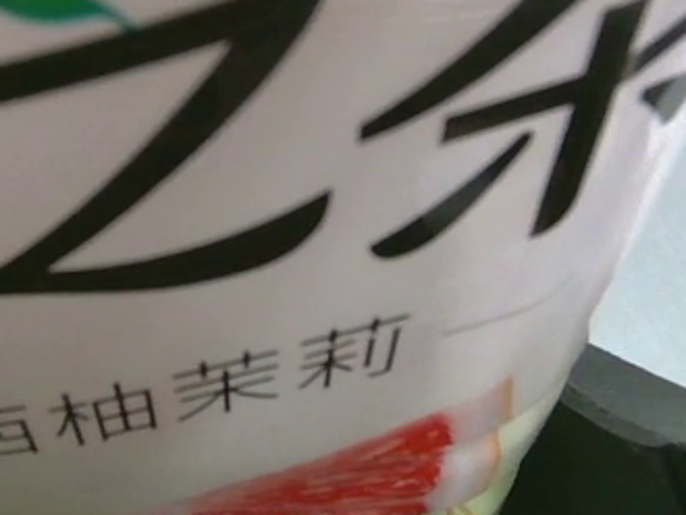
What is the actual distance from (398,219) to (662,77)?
2.0 centimetres

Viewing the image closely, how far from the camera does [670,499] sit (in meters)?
0.070

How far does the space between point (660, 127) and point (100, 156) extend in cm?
3.9

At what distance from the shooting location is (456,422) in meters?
0.073

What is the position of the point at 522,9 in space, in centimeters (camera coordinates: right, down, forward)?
(1.0, -1.4, 4.8)

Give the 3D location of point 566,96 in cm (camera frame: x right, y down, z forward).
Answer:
(1.4, -1.0, 5.3)

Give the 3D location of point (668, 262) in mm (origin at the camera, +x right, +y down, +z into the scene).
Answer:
(125, 1, 337)

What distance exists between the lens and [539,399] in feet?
0.271

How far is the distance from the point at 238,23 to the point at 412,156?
0.014 metres

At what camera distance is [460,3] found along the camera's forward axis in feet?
0.152

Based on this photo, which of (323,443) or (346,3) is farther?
(323,443)

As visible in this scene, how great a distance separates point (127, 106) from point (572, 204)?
1.28 inches

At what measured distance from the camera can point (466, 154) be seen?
0.173 ft

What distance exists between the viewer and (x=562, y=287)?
0.223 ft

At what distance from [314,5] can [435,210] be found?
1.7cm

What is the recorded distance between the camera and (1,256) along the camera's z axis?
0.162ft

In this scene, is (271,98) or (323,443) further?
(323,443)

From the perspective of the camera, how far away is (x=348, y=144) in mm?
50

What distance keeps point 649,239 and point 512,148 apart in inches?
11.95

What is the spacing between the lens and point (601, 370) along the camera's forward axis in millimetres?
99
